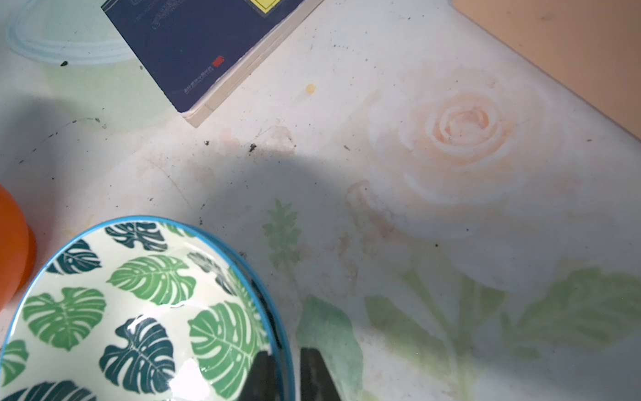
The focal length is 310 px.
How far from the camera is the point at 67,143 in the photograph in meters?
0.20

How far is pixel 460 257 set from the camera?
0.17 metres

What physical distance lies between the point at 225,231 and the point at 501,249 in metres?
0.14

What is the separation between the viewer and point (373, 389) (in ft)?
0.53

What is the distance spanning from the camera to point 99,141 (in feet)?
0.66

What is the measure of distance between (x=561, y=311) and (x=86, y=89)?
315 mm

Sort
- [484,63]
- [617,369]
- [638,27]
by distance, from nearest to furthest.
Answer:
1. [638,27]
2. [617,369]
3. [484,63]

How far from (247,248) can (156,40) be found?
14.5 centimetres

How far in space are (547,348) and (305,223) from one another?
12.1 cm

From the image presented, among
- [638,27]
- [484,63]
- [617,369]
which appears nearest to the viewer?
[638,27]

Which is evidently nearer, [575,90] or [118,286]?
[118,286]

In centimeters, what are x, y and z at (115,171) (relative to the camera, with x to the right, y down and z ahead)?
(-14.2, -1.8, 19.4)

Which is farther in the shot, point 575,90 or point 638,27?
point 575,90

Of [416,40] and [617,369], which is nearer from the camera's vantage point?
[617,369]

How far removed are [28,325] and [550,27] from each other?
257 mm

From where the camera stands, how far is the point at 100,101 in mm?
205

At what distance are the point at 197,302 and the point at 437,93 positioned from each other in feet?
0.54

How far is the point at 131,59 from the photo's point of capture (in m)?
0.21

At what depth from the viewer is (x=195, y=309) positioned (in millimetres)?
153

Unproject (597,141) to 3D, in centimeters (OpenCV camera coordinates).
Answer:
(13.0, -2.7, 16.7)

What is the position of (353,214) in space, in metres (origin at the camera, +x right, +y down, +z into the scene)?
(0.017, 0.007, 0.173)

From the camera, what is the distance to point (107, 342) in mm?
140

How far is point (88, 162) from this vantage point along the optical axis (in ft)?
0.65
